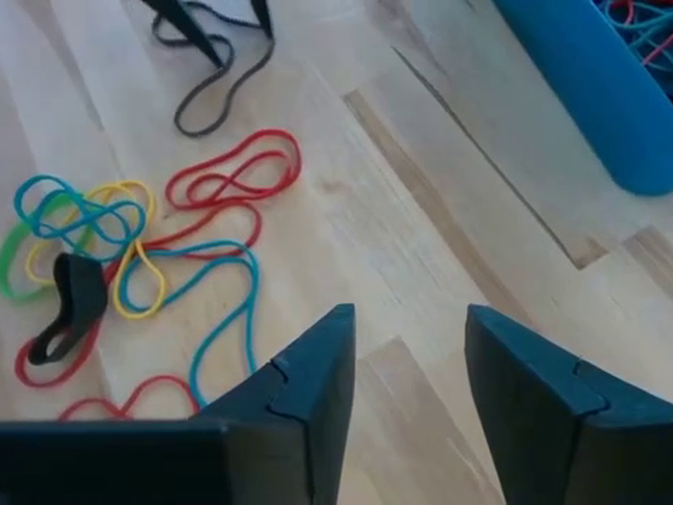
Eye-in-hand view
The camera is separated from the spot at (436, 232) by 9.0 in.
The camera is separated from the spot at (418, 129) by 9.8 in.
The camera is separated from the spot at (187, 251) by 9.8 in.
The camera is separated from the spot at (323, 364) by 3.0 in.
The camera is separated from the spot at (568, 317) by 7.9 in.
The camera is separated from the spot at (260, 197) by 9.9 in.
